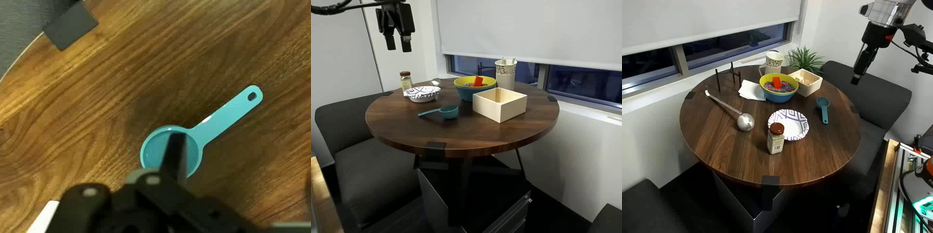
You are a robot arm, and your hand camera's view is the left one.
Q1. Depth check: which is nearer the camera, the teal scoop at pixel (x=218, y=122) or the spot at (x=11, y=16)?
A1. Pretty sure it's the teal scoop at pixel (x=218, y=122).

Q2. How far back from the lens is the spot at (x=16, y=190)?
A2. About 44.5 cm from the camera.

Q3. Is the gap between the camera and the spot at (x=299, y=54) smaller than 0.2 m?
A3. no

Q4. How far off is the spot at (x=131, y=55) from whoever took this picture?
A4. That's 36.6 cm.

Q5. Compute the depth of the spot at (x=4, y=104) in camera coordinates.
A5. Estimated at 40.5 cm.

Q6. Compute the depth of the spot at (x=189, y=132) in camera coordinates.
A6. Somewhere near 35.7 cm.

